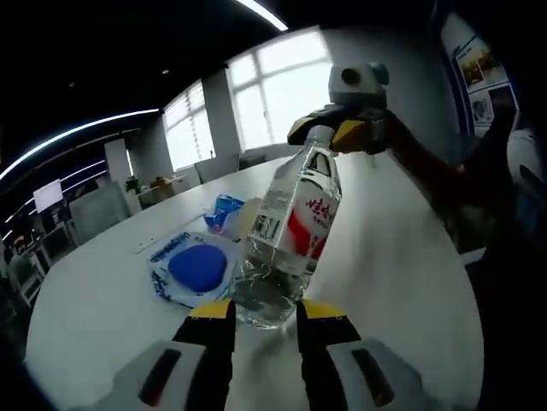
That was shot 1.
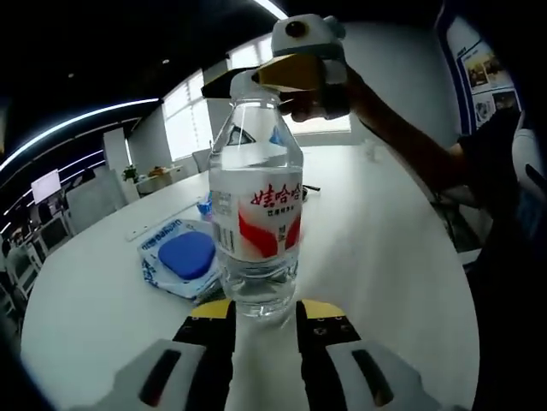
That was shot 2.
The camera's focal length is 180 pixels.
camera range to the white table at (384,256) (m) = 0.178
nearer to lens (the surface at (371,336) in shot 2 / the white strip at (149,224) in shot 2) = surface at (371,336) in shot 2
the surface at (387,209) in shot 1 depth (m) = 0.311
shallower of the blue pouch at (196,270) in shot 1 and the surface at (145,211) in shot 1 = blue pouch at (196,270) in shot 1
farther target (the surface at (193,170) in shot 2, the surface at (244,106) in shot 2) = surface at (193,170) in shot 2
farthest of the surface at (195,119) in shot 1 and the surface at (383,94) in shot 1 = surface at (195,119) in shot 1
